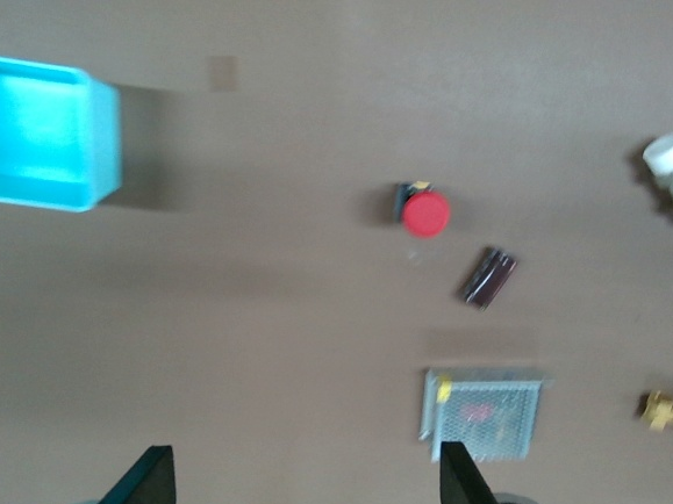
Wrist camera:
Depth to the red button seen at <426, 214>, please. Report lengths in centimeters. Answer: 37.2 centimeters
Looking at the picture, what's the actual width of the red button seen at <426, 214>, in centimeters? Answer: 3.9 centimeters
